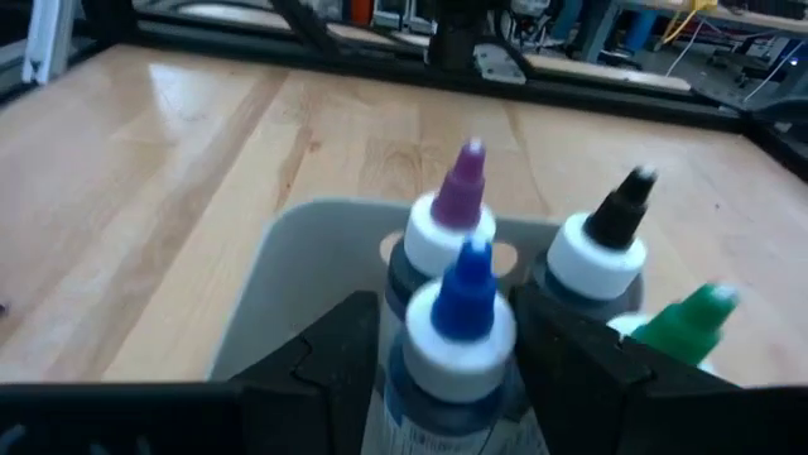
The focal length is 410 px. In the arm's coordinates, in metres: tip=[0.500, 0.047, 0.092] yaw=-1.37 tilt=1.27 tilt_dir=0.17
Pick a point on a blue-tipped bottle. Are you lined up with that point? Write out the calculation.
Blue-tipped bottle: at (460, 331)
Where the gripper would land if lowered vertically: below the image
Offset right in the image ~ 0.001 m
Offset up in the image ~ -0.017 m (measured parallel to the ground, though from here the point appears above the landing spot)
Image right, in the arm's axes = (cos(yaw), sin(yaw)) = (cos(-1.37), sin(-1.37)) = (0.199, -0.980)
Image up, in the arm's axes = (-sin(yaw), cos(yaw)) = (0.980, 0.199)
Move = offset right * image right + offset up * image up = 0.001 * (0.199, -0.980) + (-0.017) * (0.980, 0.199) = (-0.016, -0.004) m
New position = tip + move = (0.500, 0.047) + (-0.016, -0.004) = (0.484, 0.043) m
Distance to move = sqrt((-0.016)**2 + (-0.004)**2) = 0.016 m
Lined up (within 0.02 m)? 0.016 < 0.02, so yes
